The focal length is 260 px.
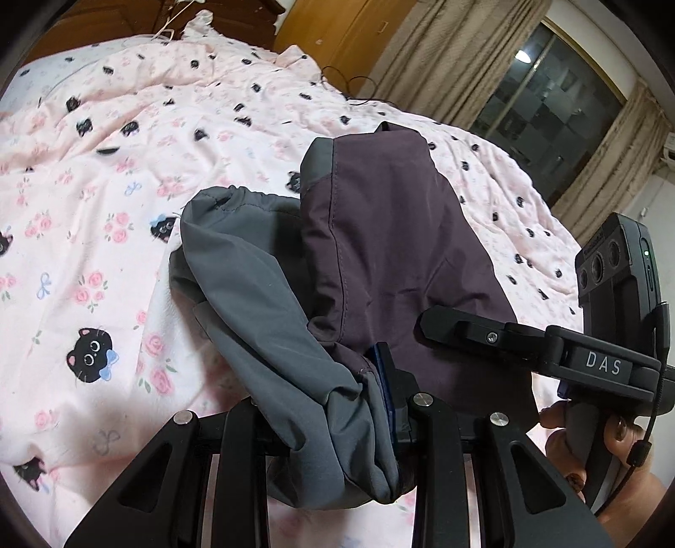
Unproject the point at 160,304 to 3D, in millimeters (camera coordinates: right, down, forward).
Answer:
(-106, 11, 128)

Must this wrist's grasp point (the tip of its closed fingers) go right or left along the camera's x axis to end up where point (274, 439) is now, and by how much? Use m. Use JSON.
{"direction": "left", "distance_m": 0.020}

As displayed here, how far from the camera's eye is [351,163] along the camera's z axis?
122 millimetres

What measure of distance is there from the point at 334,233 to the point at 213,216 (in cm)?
6.5

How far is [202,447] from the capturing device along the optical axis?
2.43 inches

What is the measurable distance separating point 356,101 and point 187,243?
0.90 meters

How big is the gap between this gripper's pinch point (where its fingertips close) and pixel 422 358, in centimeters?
4.7

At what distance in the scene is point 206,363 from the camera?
0.400 feet

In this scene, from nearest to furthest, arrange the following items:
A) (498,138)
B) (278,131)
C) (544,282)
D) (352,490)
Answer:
(352,490)
(278,131)
(544,282)
(498,138)

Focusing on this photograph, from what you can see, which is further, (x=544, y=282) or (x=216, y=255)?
(x=544, y=282)

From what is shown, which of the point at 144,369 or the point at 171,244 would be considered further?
the point at 171,244

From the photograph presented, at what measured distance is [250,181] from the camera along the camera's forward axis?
0.829 feet

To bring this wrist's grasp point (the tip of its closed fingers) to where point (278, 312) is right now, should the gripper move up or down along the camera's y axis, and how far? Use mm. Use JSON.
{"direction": "up", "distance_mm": 25}

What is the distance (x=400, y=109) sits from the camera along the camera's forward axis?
60.00 inches

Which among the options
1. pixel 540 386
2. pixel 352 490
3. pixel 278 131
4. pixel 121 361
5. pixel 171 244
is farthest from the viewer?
pixel 278 131

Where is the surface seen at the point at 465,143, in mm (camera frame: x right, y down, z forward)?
(409, -461, 676)

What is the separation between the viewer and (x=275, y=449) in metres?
0.07

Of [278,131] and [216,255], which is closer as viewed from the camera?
[216,255]

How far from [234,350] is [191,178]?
21.0 cm

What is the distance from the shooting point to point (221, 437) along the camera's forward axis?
0.211ft

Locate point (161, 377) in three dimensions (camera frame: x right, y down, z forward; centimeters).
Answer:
(-9.0, 4.7, 10.4)

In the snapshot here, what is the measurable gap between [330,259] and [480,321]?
8.3cm

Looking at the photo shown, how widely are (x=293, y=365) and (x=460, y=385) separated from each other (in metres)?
0.10

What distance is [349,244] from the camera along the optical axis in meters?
0.12

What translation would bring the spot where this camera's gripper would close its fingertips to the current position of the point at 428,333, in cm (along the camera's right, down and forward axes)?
(4.9, -0.9, 0.3)

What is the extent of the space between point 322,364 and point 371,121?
2.094ft

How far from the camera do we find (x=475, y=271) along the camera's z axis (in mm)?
146
